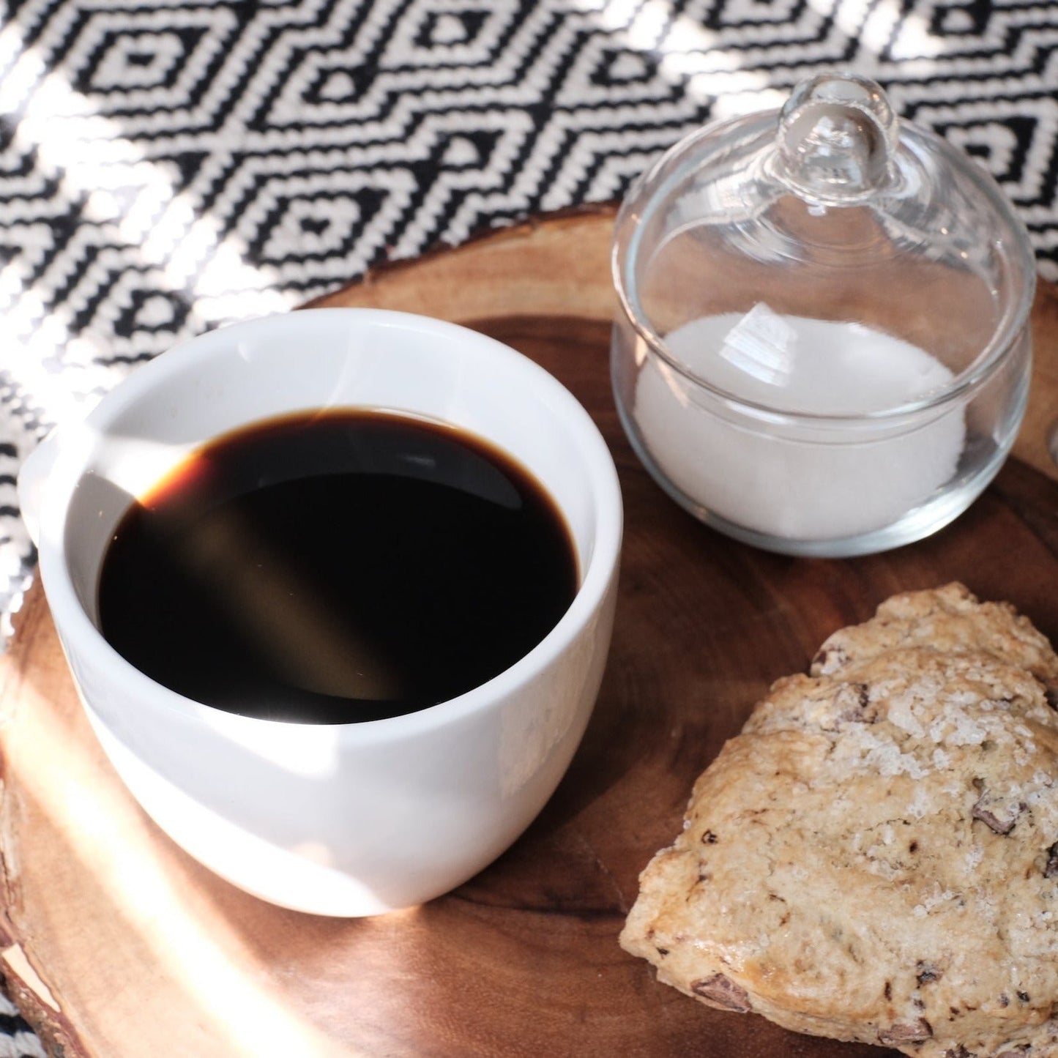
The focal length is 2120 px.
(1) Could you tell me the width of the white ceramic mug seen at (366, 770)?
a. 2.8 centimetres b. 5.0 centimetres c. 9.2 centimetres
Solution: c
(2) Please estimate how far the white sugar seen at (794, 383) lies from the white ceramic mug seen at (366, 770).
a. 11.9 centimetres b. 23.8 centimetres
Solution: a
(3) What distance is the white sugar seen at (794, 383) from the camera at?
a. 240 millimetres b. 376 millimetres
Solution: b
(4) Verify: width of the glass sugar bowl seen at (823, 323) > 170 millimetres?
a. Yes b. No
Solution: b
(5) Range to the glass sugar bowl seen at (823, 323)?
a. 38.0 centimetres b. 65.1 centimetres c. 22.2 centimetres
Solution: a
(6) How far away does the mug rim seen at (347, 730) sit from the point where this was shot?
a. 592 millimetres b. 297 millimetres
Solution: b
